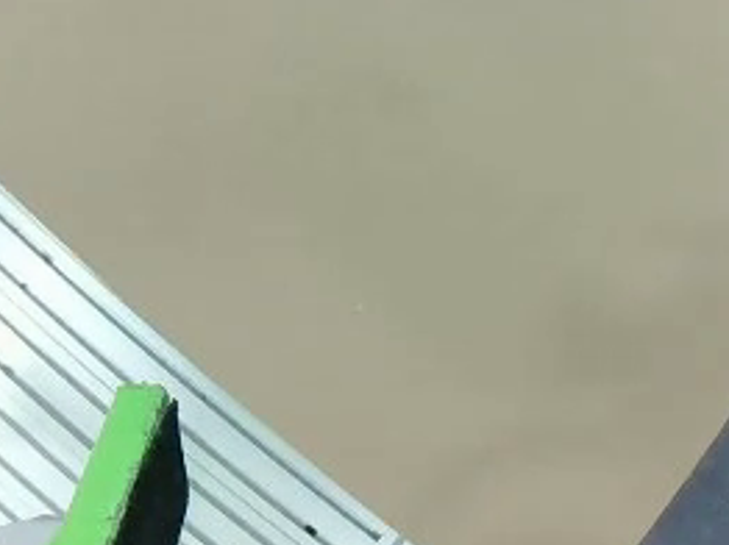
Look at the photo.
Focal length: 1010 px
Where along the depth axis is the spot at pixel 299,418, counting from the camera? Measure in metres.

about 0.69 m

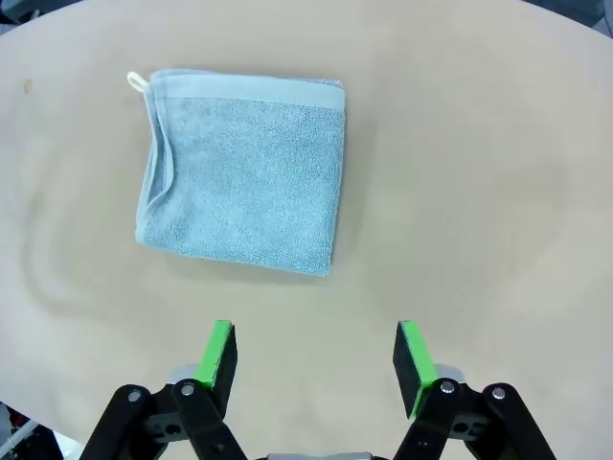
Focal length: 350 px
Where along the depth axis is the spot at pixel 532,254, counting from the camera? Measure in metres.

about 0.29 m

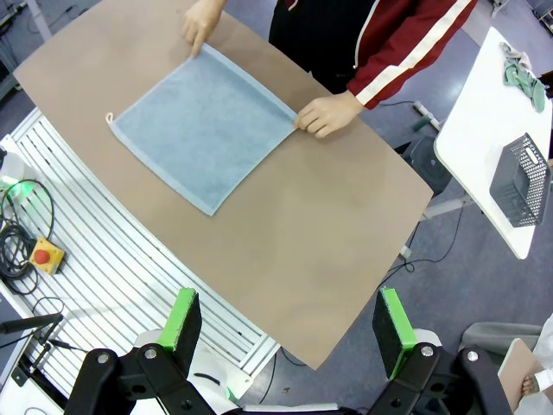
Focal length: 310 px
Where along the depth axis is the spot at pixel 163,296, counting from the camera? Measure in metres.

about 0.76 m

